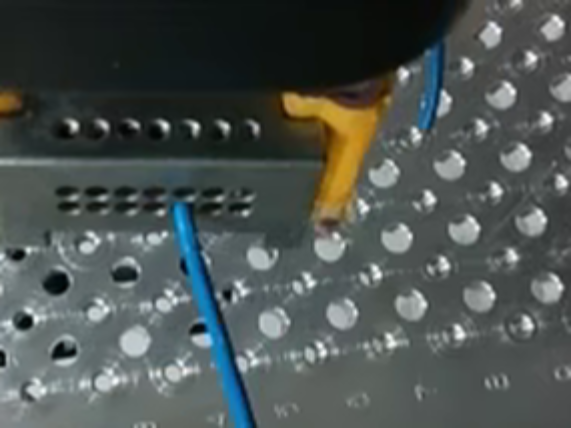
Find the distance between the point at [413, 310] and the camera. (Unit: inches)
11.0
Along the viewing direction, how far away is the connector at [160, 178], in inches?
4.6
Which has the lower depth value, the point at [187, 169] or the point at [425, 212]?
point at [187, 169]
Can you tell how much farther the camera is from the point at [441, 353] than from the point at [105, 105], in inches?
6.3
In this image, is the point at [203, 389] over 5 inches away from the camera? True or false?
True
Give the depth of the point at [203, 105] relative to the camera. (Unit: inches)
4.7
